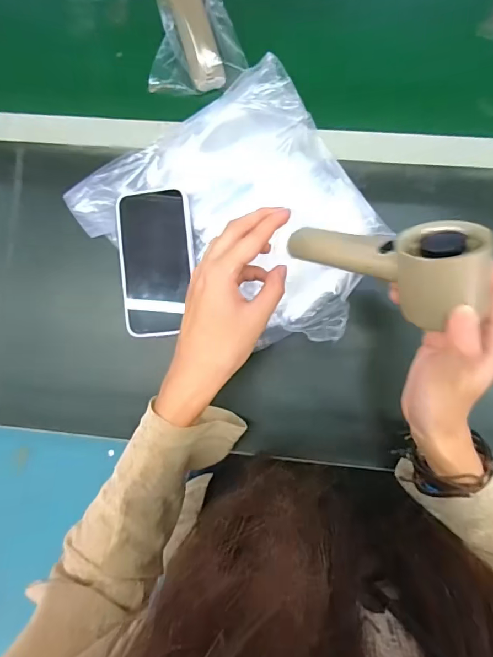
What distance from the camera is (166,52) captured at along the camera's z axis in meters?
0.46

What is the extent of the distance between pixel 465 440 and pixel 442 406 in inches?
1.67

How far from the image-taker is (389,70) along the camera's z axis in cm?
47.8

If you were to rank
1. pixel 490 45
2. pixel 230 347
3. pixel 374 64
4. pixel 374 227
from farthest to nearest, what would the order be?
pixel 374 64 → pixel 490 45 → pixel 374 227 → pixel 230 347

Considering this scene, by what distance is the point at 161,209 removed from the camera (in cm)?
48.6

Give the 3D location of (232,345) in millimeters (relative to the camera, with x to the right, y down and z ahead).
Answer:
(-10, 11, 321)

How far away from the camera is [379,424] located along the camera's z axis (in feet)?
1.45

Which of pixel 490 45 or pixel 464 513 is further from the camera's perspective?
pixel 490 45

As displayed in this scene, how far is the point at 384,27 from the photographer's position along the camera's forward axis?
46.1 centimetres

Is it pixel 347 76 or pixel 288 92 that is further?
pixel 347 76

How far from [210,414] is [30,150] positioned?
1.139 ft

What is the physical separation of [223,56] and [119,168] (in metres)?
0.16

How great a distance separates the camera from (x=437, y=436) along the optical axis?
30.8 cm

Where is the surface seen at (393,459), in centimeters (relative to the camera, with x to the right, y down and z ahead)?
(14.1, 12.4, 42.7)

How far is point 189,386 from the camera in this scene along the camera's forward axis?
0.32 meters

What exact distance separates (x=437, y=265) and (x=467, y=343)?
51mm

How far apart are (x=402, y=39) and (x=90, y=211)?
391mm

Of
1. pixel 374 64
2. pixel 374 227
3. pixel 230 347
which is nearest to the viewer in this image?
pixel 230 347

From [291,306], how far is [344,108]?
26.6cm

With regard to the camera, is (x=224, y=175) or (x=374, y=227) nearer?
(x=374, y=227)

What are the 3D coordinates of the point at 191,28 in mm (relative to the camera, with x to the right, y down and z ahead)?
(-55, -301, 419)

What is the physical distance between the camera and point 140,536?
36.8cm

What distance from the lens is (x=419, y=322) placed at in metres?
0.29
